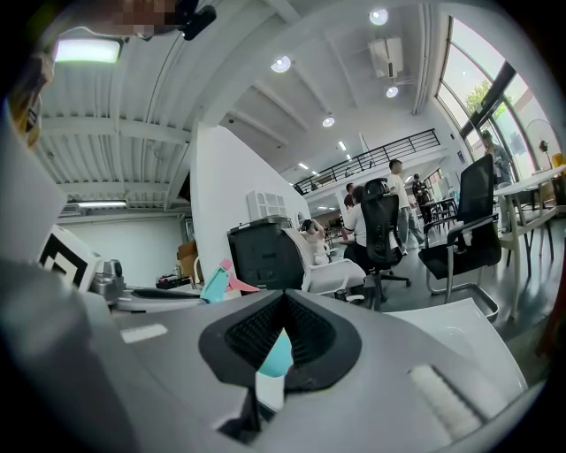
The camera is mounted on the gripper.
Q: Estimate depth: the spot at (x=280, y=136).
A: approximately 580.3 centimetres
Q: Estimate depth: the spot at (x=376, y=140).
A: approximately 426.9 centimetres
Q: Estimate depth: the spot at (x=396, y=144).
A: approximately 375.5 centimetres
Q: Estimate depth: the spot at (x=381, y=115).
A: approximately 373.5 centimetres
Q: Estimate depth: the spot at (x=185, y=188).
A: approximately 272.3 centimetres
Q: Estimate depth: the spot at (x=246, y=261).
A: approximately 117.1 centimetres
